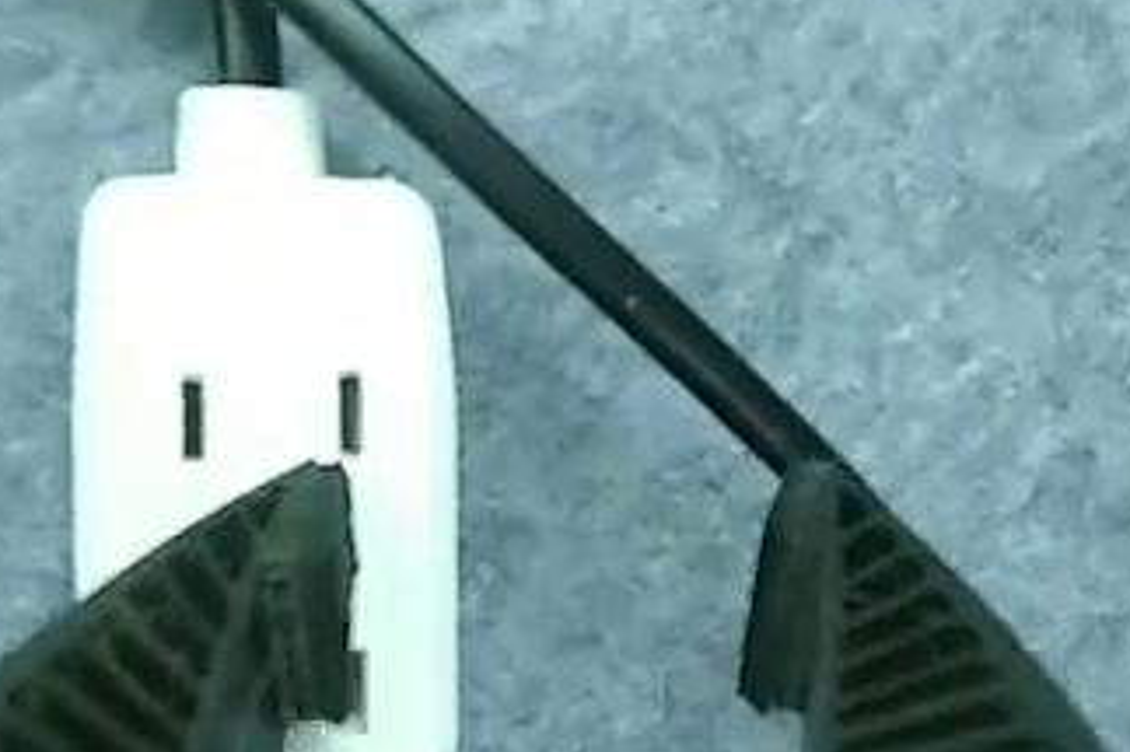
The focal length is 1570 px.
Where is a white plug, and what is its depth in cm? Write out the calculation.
Position in the image: (260, 299)
Endpoints: (75, 444), (456, 444)
Apparent size = 456 − 75 = 381 px
Physical size ≈ 3.2 cm
Distance from the camera = focal length × physical size ÷ apparent size = 1570 × 3.2 ÷ 381 = 13.2 cm
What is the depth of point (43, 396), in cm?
13.8
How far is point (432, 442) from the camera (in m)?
0.134
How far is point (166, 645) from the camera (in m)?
0.102
